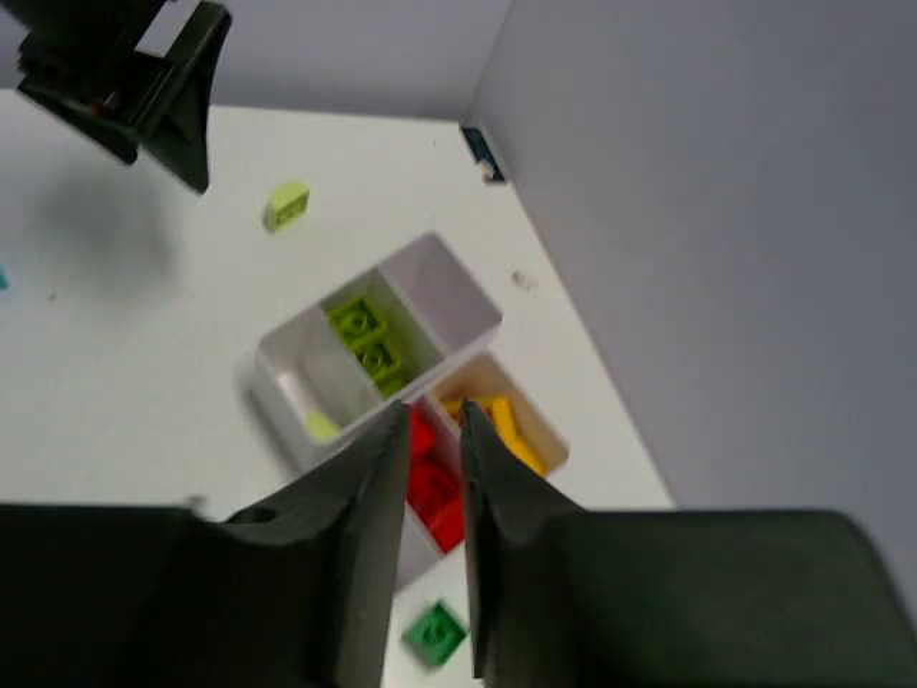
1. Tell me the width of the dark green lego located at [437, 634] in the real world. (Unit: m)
Looks like 0.035 meters.
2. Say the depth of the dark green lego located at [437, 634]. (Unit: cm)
Close to 39.1 centimeters.
